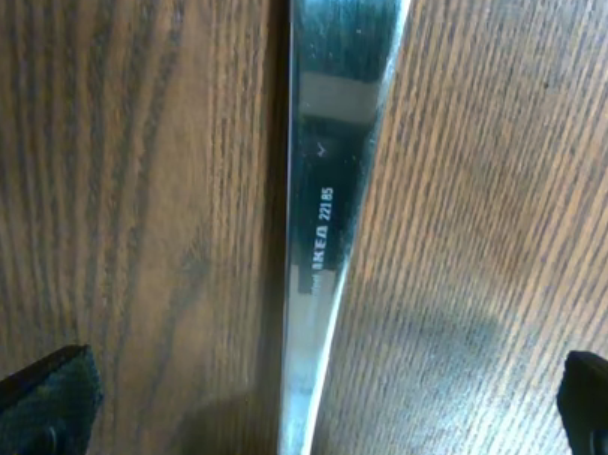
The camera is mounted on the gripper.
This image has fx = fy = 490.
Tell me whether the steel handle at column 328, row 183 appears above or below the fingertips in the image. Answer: Above.
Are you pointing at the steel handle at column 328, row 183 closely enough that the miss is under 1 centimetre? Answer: No.
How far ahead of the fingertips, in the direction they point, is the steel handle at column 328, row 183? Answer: Approximately 0.4 inches.
